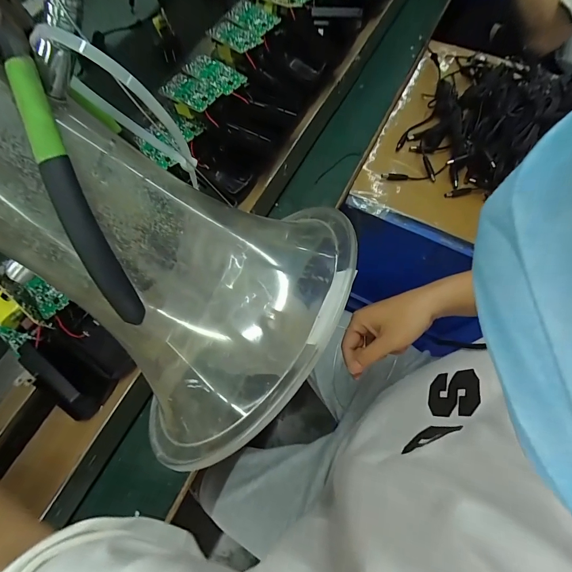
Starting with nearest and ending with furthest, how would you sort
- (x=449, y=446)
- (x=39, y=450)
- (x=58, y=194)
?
(x=58, y=194) → (x=449, y=446) → (x=39, y=450)

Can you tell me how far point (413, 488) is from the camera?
201mm

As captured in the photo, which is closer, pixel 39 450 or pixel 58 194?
pixel 58 194

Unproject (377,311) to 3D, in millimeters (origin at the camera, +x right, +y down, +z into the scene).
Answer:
(106, 29, 382)

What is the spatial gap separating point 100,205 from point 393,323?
1.042 feet

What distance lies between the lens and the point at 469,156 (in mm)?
467

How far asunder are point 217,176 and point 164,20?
1.203 feet

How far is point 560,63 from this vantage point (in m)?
0.706

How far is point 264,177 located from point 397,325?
232 mm

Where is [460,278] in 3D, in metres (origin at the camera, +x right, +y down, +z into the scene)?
(0.198, -0.009, 0.373)

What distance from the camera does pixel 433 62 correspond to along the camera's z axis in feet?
1.924

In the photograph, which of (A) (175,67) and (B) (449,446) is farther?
(A) (175,67)

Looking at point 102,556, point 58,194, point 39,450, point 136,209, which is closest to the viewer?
point 58,194

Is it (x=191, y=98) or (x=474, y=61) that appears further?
(x=474, y=61)

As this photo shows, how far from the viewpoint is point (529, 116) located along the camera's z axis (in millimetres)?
418

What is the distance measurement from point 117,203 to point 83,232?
2.4cm

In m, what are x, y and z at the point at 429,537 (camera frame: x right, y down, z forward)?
(0.069, 0.122, 0.159)

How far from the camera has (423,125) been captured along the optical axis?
525 mm

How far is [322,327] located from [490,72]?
576 mm

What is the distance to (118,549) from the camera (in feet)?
0.571

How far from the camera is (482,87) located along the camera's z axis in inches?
19.01

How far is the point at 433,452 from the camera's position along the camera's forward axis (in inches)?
9.04

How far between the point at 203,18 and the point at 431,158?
19.58 inches
